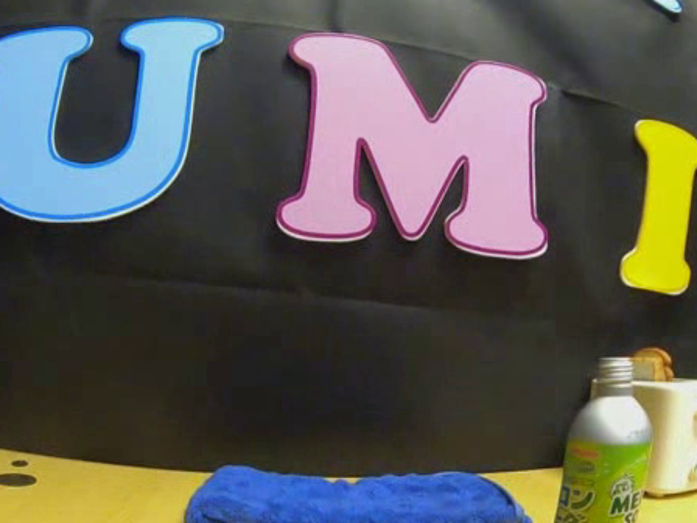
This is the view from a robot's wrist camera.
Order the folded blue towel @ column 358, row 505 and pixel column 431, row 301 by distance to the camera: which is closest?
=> The folded blue towel @ column 358, row 505
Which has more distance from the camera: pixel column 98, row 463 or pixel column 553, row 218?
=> Pixel column 553, row 218
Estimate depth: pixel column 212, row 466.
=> Around 578 millimetres
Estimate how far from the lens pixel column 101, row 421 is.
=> Around 557 millimetres
